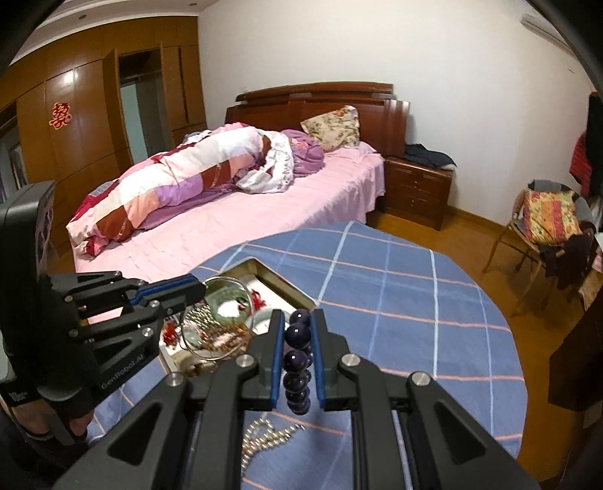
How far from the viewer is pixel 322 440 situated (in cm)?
18.3

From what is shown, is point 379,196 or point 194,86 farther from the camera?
point 194,86

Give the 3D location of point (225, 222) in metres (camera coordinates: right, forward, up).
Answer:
(-0.260, 0.853, 0.134)

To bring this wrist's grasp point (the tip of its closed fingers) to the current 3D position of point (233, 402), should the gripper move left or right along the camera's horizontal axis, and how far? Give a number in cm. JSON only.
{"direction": "left", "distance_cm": 1.8}

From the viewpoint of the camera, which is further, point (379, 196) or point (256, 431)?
point (379, 196)

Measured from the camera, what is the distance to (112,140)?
1781mm

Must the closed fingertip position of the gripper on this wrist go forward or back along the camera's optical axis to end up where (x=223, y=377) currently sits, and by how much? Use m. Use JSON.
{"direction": "back", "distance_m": 0.065}

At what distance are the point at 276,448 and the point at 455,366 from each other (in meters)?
0.237

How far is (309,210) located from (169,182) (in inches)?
24.60

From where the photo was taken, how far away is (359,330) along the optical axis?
0.292 metres

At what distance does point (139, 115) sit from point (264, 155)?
9.927 feet

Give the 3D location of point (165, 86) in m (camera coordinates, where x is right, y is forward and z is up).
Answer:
(-1.597, 1.945, 2.137)

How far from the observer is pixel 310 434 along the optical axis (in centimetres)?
19.0

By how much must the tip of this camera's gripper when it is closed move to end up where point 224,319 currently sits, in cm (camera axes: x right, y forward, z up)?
(-9.5, 16.8, -4.7)

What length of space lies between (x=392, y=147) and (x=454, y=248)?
884 mm

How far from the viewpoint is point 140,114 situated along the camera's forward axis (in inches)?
95.29

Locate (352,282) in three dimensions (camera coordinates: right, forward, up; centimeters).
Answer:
(9.5, 36.2, -3.9)

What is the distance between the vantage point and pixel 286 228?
82.2cm

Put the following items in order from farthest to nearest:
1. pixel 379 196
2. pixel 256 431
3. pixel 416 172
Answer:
pixel 379 196
pixel 416 172
pixel 256 431

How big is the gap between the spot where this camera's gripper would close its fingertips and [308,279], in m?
0.249

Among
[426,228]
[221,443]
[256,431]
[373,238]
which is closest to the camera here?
[221,443]

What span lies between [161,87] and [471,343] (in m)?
3.395

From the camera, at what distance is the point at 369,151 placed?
5.139 ft

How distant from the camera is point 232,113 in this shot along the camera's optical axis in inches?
88.92

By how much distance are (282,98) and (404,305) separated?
229.0 centimetres

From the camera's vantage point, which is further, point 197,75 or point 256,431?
point 197,75

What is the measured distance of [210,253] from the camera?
697 mm
